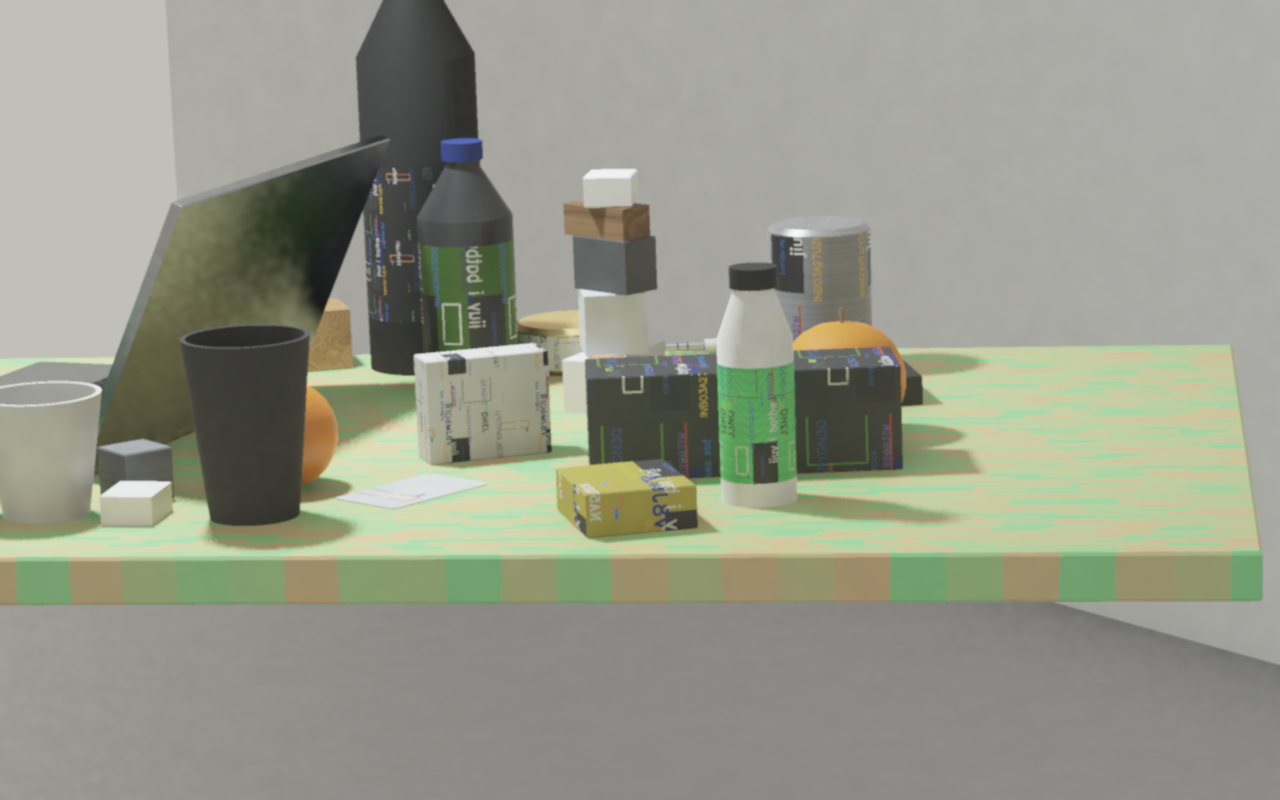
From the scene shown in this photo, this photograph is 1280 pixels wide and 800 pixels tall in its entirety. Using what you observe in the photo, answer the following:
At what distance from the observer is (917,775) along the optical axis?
4848 mm

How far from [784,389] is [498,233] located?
444 millimetres

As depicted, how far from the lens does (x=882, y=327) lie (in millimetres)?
5898

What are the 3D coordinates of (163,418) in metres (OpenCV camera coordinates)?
(-0.323, 0.013, 2.644)

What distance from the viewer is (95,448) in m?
2.461

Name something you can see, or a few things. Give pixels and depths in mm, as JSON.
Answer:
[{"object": "block", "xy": [612, 323], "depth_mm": 2725}]

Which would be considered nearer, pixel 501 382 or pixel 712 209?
pixel 501 382

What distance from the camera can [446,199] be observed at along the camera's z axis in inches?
109.95

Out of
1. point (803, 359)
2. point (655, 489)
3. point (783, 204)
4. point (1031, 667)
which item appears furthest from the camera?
point (783, 204)

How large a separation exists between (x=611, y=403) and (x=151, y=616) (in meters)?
3.356

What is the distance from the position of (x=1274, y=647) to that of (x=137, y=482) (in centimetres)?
307.4

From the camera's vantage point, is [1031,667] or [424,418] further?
[1031,667]

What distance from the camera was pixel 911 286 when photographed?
5.826 m

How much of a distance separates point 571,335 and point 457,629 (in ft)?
9.224

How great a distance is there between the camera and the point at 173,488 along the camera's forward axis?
2499 mm

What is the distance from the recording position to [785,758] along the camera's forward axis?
4.939m

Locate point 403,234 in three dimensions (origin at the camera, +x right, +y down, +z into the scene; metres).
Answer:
(-0.173, -0.121, 2.858)

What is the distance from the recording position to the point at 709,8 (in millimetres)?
6143
